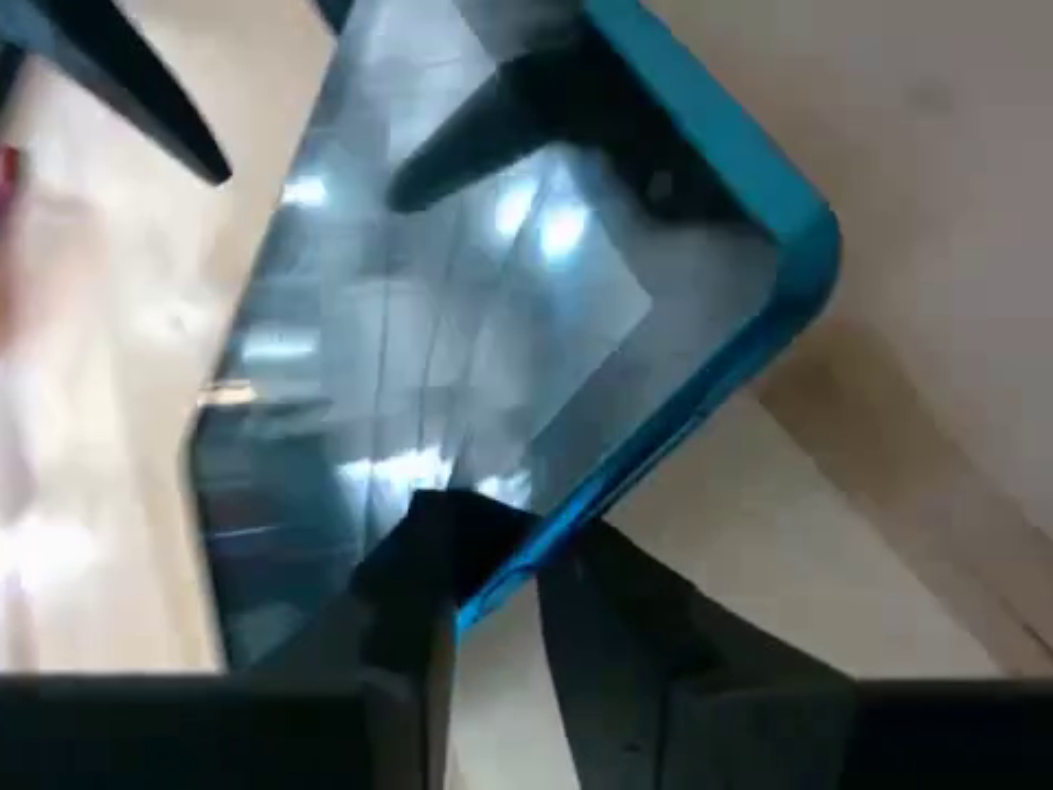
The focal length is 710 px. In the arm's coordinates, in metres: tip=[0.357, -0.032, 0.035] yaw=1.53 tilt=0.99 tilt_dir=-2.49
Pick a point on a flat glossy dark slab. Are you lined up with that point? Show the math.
Flat glossy dark slab: pixel (450, 308)
Where the gripper would land if it went straight down: (658, 559)
Error right in the picture ~ -0.001 m
Error up in the picture ~ 0.036 m
Picture right, in the arm's axes = (cos(yaw), sin(yaw)) = (cos(1.53), sin(1.53)) = (0.041, 0.999)
Picture up, in the arm's axes = (-sin(yaw), cos(yaw)) = (-0.999, 0.041)
Move = error right * picture right + error up * picture up = -0.001 * (0.041, 0.999) + 0.036 * (-0.999, 0.041) = (-0.036, 0.000) m
New position = tip + move = (0.357, -0.032) + (-0.036, 0.000) = (0.321, -0.032) m
Distance to move = sqrt((-0.036)**2 + 0.000**2) = 0.036 m
Lined up (within 0.02 m)? 0.036 >= 0.02, so no
